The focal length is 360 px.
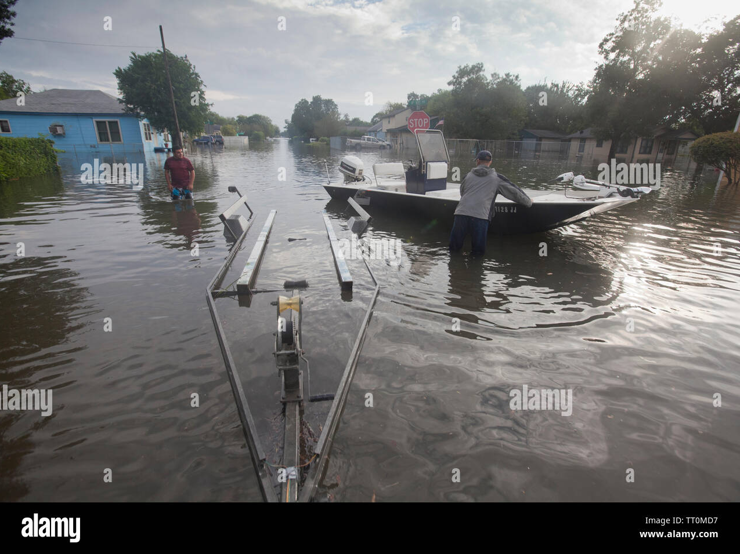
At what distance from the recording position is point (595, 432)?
9.46ft

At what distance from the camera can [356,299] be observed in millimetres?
5269

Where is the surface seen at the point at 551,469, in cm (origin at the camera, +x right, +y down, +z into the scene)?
(129, 137, 253)

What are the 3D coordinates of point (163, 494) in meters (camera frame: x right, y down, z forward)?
(-1.33, 1.40, 2.30)

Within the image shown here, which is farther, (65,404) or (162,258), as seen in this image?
(162,258)

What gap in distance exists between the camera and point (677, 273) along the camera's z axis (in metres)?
6.27

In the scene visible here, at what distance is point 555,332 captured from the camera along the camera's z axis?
4.37 metres

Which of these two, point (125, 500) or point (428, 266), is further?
point (428, 266)

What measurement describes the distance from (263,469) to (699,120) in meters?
42.6

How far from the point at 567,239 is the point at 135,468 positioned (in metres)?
9.15

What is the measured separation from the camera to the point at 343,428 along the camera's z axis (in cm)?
287

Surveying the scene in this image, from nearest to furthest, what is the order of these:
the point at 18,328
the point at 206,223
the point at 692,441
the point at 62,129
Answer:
the point at 692,441 < the point at 18,328 < the point at 206,223 < the point at 62,129

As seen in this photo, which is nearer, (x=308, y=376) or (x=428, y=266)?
(x=308, y=376)

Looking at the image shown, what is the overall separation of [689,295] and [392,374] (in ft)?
16.2

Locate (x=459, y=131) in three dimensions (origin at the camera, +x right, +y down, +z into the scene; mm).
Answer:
(11907, -19337, 47225)

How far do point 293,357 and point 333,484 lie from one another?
96cm

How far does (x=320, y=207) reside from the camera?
12318 mm

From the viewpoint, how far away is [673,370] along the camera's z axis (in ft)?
12.0

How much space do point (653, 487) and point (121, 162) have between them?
3062cm

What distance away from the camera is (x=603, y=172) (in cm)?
2411

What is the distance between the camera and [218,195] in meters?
14.0

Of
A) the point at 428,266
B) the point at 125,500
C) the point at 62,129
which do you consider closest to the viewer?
the point at 125,500

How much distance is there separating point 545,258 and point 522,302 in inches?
101
